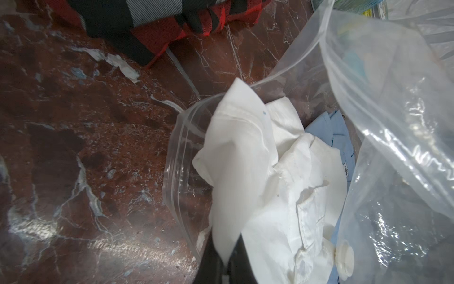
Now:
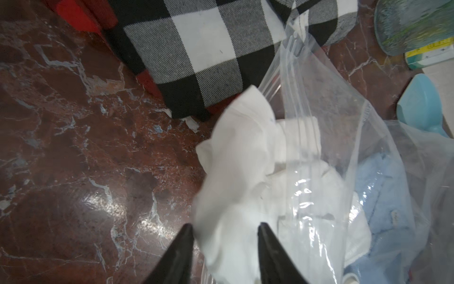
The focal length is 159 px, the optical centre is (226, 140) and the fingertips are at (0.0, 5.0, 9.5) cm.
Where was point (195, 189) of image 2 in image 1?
[141, 153]
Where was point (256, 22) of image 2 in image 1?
out of view
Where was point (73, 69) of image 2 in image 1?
out of view
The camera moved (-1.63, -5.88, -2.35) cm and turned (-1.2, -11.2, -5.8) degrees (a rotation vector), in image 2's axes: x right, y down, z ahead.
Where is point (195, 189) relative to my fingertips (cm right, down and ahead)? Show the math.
In image 1: (141, 153)
Lens distortion: small
Without the rotation = (141, 153) rotated by (1.2, 11.2, 5.8) degrees = (177, 142)
Disparity in y = 142 - 189 = -47 px
Pixels from centre = 142 - 140 = 2 px
Depth = (focal length × move down - pixels from centre × move ahead) / disparity = (159 × (-5.88) - 2 × (-2.35)) / (-47) = (-934.92 - (-4.7)) / (-47) = -930.22 / (-47) = 19.8 cm
Right of the camera ≈ -3.9 cm
Down from the camera ≈ 5.7 cm
From the fingertips = (right, down, depth) - fingertips = (-3.9, 5.7, 19.8) - (0.0, 5.0, 9.5) = (-3.9, 0.7, 10.3) cm
If I closed now, would that point be between the fingertips? no
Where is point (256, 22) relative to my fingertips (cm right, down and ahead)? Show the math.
In image 1: out of view, so can't triangulate
Depth by eye ≈ 14.0 cm
Right of the camera ≈ 2.7 cm
Down from the camera ≈ -9.8 cm
From the fingertips = (right, down, depth) - fingertips = (2.7, -9.8, 14.0) - (0.0, 5.0, 9.5) = (2.7, -14.8, 4.5) cm
If I closed now, would that point be between the fingertips? no
